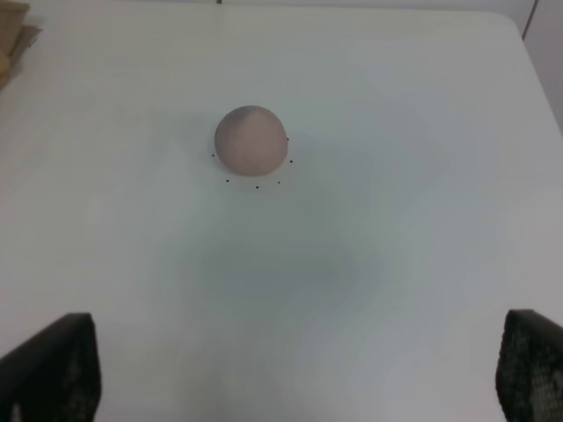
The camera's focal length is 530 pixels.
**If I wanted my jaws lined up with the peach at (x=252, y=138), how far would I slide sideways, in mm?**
18 millimetres to the left, more or less.

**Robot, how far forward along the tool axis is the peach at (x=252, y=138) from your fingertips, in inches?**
Still 14.2 inches.

